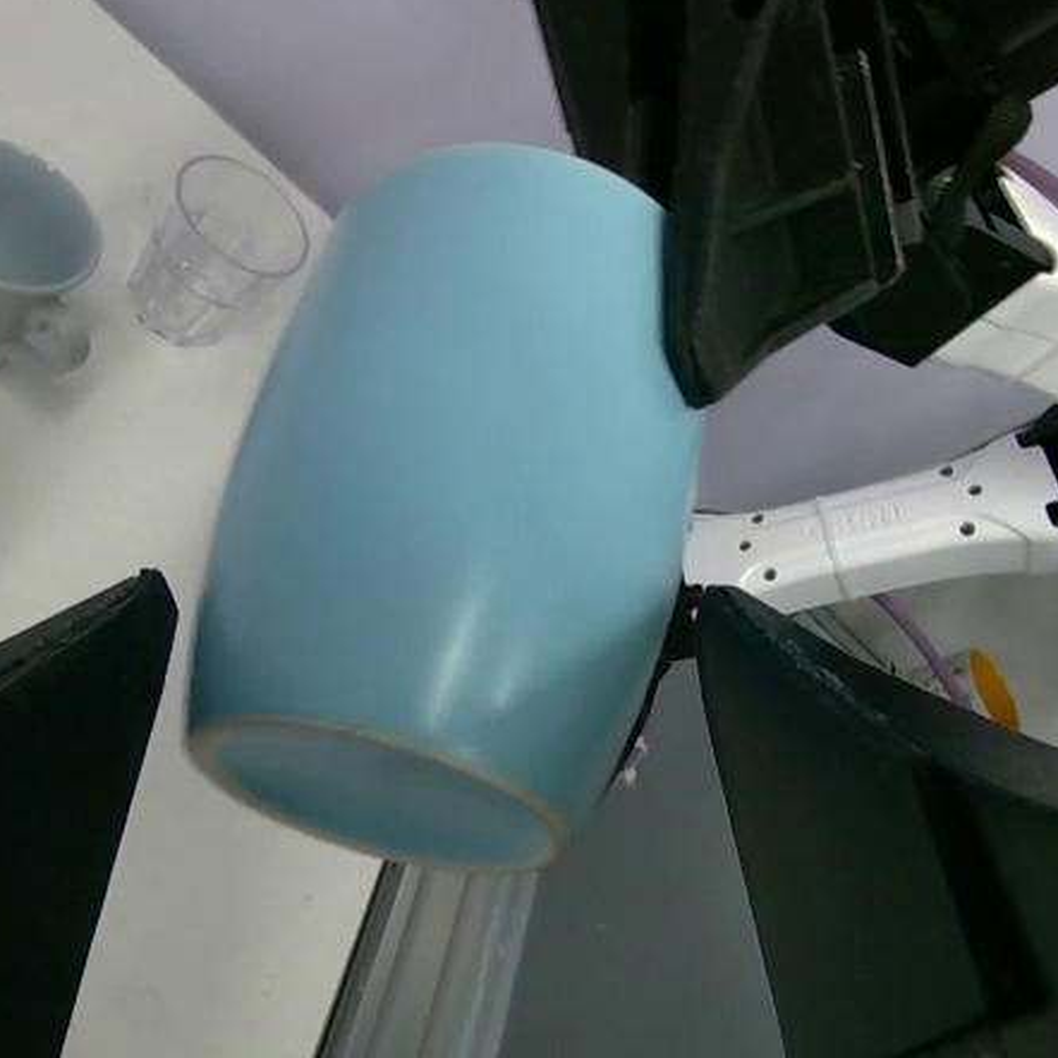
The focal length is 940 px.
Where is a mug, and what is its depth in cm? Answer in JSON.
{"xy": [448, 554], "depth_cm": 11.9}
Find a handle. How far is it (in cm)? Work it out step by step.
Pixel: (53, 345)
Endpoints: (24, 324), (81, 363)
Size in the image = sqrt((81 - 24)**2 + (363 - 324)**2) = 69 px
Actual size ~ 3.2 cm
Depth = focal length * actual size / size in the image = 940 * 3.2 / 69 = 43.6 cm
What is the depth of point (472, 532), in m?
0.12
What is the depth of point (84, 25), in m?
0.65
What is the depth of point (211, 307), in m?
0.55
